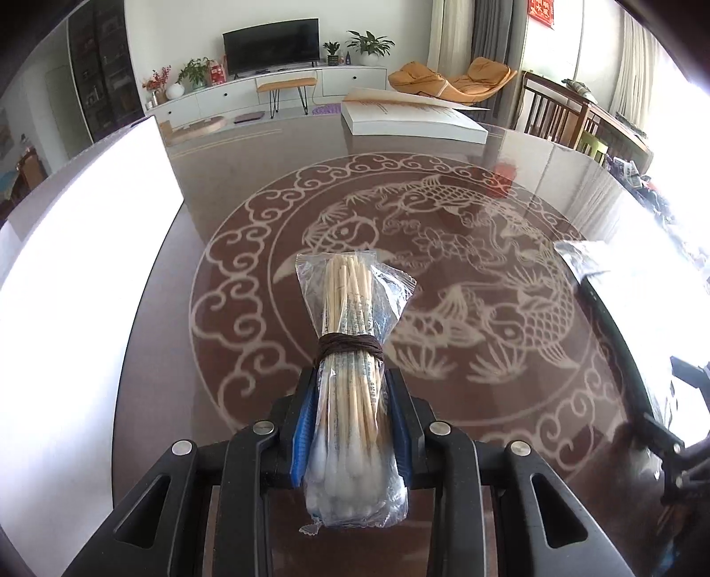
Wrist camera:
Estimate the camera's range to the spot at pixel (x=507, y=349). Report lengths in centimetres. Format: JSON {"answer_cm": 13.8}
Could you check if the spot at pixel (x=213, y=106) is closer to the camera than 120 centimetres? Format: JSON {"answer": false}
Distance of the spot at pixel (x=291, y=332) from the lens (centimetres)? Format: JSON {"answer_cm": 14.5}
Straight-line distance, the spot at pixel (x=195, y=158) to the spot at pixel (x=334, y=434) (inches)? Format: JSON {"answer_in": 15.3}
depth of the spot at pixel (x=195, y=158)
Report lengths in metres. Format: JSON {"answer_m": 0.296}
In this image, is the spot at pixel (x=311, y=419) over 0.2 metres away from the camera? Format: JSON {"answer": false}
